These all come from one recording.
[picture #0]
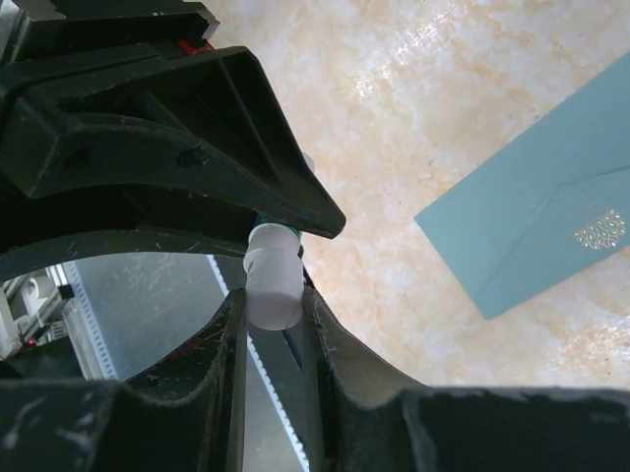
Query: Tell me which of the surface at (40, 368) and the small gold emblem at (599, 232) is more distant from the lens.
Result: The surface at (40, 368)
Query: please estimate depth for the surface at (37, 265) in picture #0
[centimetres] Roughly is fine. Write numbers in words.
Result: Twelve centimetres
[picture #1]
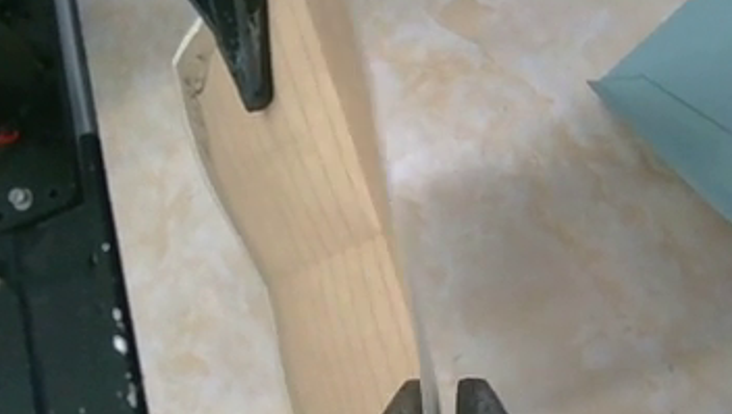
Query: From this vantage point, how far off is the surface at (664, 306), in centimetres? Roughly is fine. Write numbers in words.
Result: Forty-three centimetres
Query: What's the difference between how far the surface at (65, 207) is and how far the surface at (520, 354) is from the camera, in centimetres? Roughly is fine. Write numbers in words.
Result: Thirteen centimetres
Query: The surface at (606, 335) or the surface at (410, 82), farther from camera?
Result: The surface at (410, 82)
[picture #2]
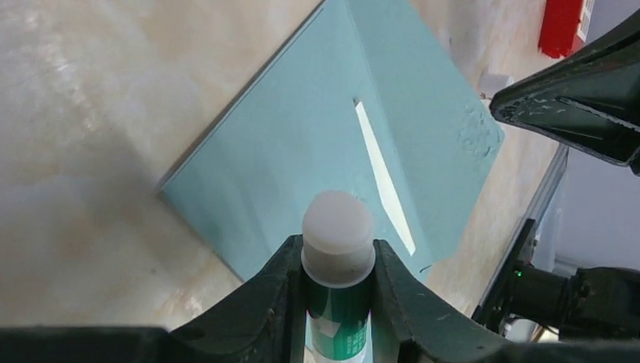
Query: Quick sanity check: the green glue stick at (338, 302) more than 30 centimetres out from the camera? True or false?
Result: False
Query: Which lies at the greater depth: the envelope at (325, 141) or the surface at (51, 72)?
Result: The envelope at (325, 141)
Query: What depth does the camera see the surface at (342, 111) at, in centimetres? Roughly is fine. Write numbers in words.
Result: Twenty centimetres
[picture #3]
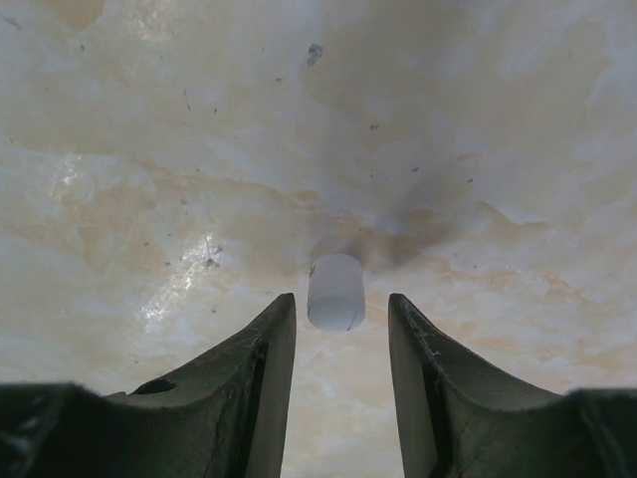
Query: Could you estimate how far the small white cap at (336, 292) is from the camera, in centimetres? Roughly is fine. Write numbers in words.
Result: Fourteen centimetres
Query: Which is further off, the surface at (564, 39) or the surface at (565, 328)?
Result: The surface at (565, 328)
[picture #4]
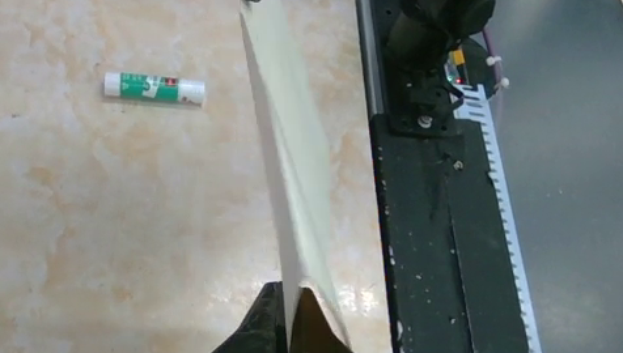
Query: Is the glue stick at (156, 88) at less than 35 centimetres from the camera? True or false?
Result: False
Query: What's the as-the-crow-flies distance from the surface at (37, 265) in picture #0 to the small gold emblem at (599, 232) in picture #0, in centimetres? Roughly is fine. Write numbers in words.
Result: Thirty-six centimetres
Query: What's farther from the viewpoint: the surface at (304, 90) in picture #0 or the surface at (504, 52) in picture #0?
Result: The surface at (304, 90) in picture #0
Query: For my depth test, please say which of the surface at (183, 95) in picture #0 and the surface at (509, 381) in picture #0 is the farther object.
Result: The surface at (509, 381) in picture #0
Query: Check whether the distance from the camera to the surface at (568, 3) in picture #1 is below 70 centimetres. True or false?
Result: True
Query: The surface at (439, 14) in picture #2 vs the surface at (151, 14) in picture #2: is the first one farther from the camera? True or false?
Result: True
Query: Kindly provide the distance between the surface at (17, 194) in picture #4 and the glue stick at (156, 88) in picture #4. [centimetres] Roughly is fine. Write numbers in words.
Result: Fourteen centimetres
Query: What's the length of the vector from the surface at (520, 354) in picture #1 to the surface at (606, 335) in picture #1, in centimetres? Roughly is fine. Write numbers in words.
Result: Four centimetres
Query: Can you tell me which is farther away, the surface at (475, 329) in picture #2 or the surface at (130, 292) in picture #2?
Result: The surface at (130, 292) in picture #2
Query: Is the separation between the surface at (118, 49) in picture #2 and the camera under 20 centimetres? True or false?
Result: True
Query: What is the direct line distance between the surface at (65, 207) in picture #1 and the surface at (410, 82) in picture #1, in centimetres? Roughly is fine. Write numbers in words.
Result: Twenty-three centimetres
